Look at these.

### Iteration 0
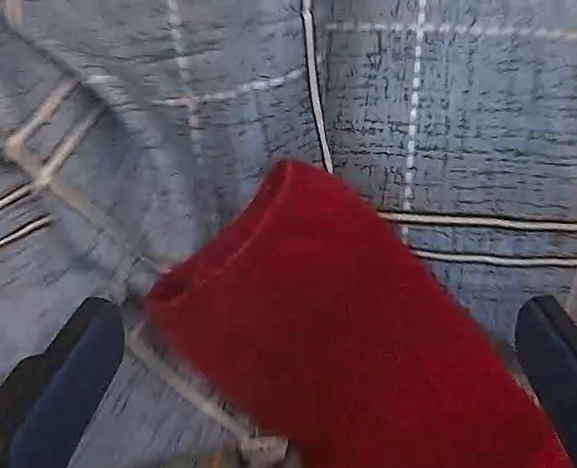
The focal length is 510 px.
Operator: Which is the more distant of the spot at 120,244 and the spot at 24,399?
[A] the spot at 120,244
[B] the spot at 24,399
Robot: A
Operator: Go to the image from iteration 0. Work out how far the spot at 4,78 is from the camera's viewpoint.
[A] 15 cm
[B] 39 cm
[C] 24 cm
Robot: A

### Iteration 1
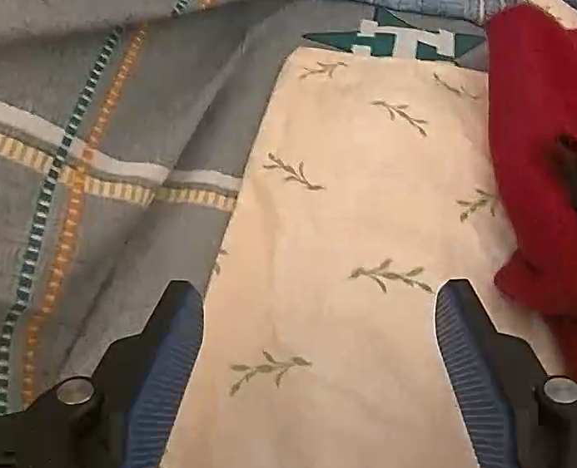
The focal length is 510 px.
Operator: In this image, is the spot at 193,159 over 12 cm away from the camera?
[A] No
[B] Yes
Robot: B

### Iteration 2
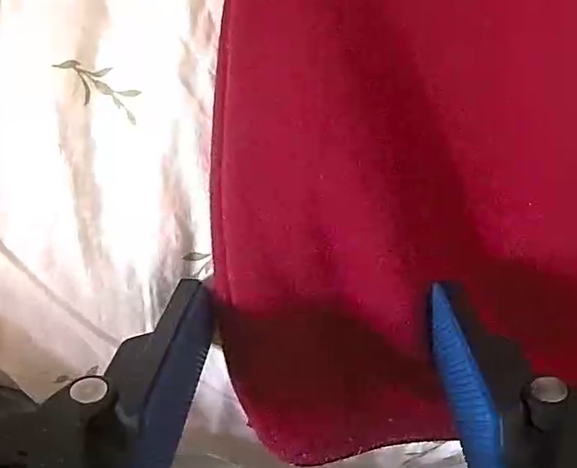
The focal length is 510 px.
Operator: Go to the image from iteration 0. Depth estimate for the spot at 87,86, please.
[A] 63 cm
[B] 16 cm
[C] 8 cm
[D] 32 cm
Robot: B
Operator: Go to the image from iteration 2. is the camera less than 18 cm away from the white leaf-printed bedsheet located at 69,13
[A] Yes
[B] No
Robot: A

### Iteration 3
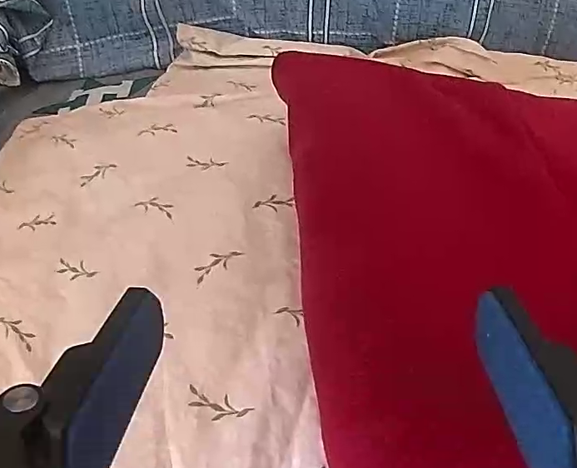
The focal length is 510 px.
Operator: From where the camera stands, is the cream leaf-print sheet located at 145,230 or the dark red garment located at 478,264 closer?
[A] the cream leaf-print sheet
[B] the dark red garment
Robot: B
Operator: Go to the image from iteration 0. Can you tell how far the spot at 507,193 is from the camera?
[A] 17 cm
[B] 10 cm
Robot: A
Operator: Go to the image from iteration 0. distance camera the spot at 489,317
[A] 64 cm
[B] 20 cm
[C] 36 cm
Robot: B
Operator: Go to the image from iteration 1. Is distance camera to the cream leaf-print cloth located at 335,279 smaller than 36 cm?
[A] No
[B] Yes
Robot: B
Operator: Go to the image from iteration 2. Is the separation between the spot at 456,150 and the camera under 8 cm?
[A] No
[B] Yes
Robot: A
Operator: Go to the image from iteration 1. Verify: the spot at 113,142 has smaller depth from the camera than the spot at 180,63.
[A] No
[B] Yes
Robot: B
